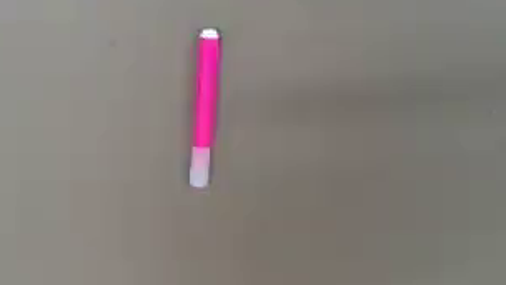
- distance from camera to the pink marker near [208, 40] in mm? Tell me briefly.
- Depth: 518 millimetres.
